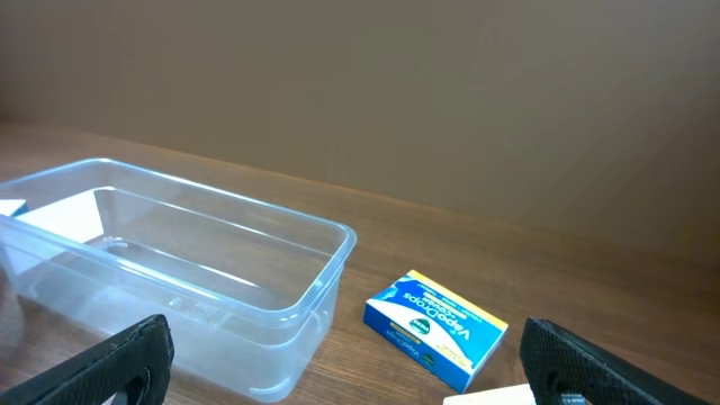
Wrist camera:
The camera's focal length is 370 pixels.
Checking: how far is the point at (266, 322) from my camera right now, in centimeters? 22.2cm
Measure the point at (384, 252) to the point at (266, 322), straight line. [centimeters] 27.3cm
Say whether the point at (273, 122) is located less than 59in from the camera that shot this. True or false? true
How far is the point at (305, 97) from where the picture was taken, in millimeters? 606mm
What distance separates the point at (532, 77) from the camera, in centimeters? 50.7cm
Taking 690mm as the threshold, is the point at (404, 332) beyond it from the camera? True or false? false
